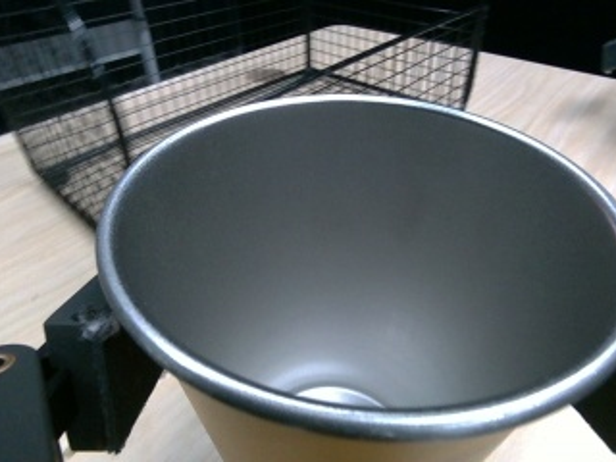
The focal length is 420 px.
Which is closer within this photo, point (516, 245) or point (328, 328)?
point (516, 245)

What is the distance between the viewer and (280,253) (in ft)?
0.359

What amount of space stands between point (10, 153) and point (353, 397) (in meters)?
0.386

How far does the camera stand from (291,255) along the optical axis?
11.2cm

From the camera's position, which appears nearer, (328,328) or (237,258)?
(237,258)

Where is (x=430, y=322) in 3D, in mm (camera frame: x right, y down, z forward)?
(32, 24, 108)

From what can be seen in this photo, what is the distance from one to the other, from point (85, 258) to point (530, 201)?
0.262m

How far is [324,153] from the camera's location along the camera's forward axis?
0.316ft

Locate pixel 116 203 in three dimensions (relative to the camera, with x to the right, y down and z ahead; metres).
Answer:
(-0.030, -0.004, 0.065)

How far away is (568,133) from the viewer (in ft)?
1.258

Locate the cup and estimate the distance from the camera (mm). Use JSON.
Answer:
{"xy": [360, 239], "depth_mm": 110}

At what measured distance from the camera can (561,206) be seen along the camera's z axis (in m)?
0.071

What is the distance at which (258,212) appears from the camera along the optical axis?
0.324ft

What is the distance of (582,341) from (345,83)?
45.4cm

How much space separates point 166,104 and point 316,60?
0.216 meters

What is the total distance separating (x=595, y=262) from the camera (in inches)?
2.47

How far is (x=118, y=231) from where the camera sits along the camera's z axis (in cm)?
6.3

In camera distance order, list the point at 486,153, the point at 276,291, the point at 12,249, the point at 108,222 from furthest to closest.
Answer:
the point at 12,249, the point at 276,291, the point at 486,153, the point at 108,222
